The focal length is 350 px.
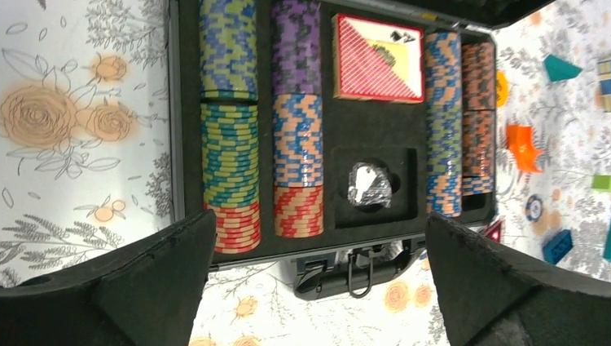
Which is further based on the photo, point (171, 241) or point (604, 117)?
point (604, 117)

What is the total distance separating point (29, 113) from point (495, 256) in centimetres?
28.6

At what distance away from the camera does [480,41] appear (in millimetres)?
355

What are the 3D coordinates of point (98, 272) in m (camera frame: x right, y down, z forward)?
(-0.048, 0.023, 0.083)

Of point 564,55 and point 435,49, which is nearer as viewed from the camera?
point 435,49

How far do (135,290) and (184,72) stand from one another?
0.588 ft

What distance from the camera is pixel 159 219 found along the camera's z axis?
27.9 centimetres

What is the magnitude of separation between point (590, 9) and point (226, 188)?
2.219ft

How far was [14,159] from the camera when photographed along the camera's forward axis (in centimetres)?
23.9

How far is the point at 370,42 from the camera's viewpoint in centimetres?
28.8

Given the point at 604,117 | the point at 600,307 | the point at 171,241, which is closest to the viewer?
the point at 600,307

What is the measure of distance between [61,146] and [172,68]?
98 mm

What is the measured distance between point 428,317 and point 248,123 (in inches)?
13.00

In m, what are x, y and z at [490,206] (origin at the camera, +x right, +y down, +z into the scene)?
(0.206, 0.038, 0.378)

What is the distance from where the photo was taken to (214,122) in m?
0.233

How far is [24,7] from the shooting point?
0.238m

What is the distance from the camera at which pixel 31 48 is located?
0.789 feet

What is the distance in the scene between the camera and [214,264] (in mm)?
244

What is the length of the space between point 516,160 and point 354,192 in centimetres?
29.2

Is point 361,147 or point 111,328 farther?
point 361,147

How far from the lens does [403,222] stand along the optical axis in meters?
0.320

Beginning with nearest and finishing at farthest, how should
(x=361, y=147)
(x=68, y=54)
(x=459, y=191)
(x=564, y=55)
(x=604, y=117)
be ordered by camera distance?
(x=68, y=54)
(x=361, y=147)
(x=459, y=191)
(x=564, y=55)
(x=604, y=117)

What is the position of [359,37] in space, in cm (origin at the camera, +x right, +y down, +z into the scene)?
(4.4, -11.1, 28.3)
